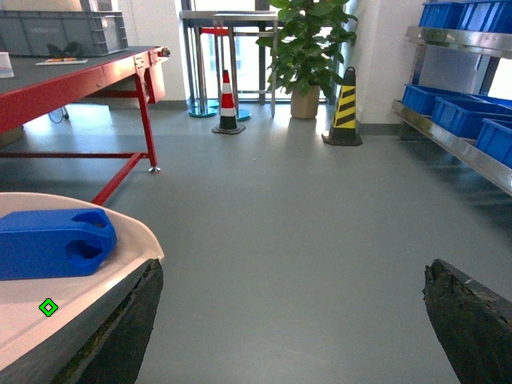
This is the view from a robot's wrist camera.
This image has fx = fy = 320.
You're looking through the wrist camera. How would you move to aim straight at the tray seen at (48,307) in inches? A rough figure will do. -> Roughly 7 in to the left and 5 in down.
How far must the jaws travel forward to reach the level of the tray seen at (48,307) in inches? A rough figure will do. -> 3 in ahead.
